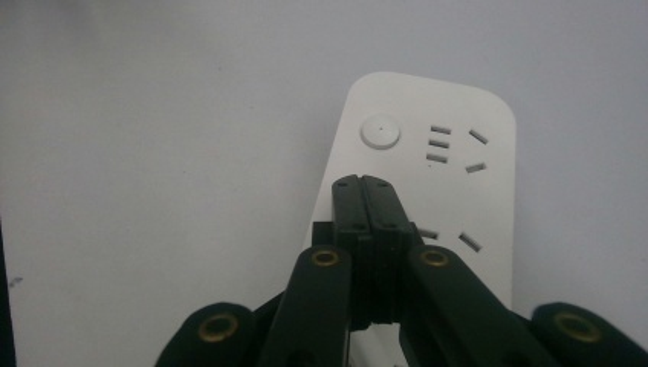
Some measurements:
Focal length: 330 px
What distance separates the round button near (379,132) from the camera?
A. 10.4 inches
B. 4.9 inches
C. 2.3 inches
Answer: B
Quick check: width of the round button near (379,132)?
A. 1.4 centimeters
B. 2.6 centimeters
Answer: A
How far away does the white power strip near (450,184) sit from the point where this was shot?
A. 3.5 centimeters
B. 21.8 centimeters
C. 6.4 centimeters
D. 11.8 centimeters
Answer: D
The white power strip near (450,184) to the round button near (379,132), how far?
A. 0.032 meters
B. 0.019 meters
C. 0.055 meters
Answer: A
